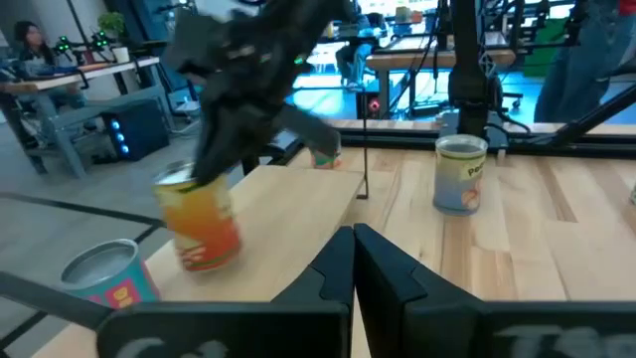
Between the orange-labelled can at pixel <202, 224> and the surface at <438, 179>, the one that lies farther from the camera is the surface at <438, 179>.
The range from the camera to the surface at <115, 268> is 11.6 in.
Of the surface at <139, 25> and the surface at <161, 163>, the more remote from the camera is the surface at <139, 25>.
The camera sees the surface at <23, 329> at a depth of 54.6 in.
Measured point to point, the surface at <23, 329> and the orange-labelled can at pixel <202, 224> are 67.0 in apart.
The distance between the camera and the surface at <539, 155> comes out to 23.7 in.
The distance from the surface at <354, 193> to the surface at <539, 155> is 15.5 in.
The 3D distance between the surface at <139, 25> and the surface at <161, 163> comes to 78.5 in.
